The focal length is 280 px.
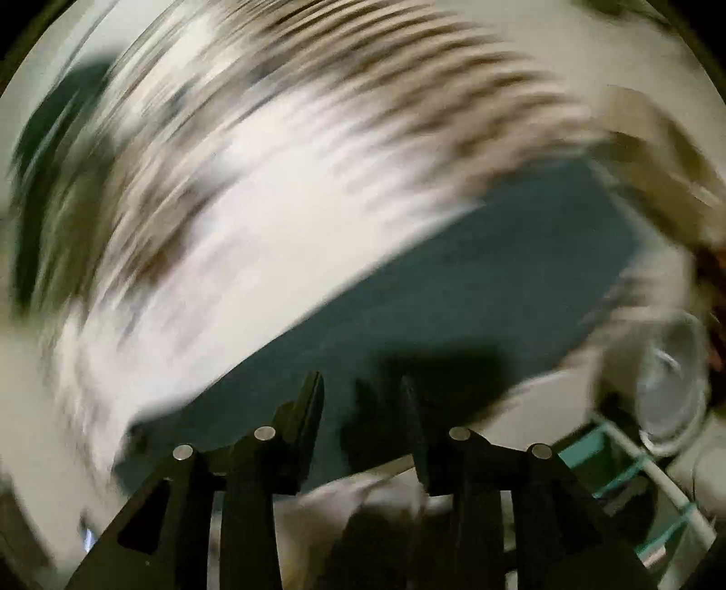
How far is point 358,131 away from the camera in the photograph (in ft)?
0.395

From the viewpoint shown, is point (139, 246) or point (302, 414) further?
point (139, 246)

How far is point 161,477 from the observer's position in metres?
0.051

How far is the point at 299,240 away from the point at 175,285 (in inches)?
3.99

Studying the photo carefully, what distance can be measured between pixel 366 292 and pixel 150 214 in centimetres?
17.4

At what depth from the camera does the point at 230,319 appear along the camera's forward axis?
148 mm

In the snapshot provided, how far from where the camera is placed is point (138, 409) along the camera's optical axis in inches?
7.51

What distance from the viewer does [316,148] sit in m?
0.126

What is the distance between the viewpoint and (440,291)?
125mm

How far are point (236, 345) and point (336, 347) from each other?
6.2 centimetres

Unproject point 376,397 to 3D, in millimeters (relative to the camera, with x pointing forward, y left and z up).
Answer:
(136, -6, -47)

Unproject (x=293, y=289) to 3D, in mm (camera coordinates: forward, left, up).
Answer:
(138, 36, 8)

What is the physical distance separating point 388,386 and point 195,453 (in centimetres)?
9.4

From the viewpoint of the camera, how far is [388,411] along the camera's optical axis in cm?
13.5

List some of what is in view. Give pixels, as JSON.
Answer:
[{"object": "glass-shelf rack", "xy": [645, 477]}, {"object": "clear glass jar", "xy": [672, 381]}, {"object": "jeans", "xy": [454, 291]}]

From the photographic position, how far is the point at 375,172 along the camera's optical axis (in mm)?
123

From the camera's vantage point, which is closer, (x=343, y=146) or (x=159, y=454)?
(x=343, y=146)

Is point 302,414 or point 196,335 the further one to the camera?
point 196,335
